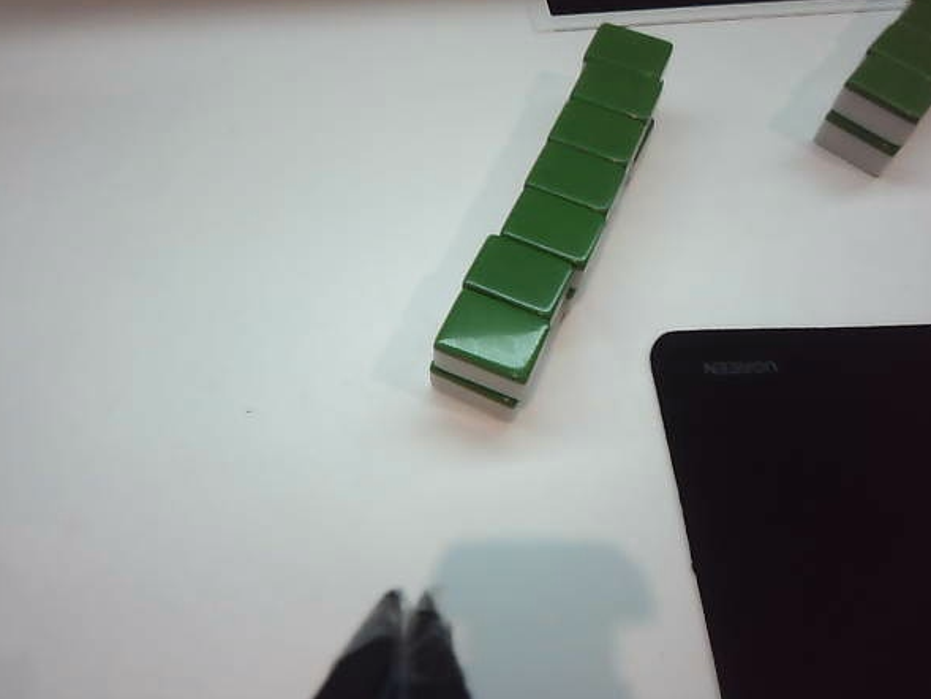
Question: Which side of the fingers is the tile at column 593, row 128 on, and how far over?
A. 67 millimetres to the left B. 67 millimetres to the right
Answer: B.

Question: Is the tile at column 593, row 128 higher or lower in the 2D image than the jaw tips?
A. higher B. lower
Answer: A.

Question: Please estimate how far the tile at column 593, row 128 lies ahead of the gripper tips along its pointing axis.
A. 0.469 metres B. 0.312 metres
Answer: B.

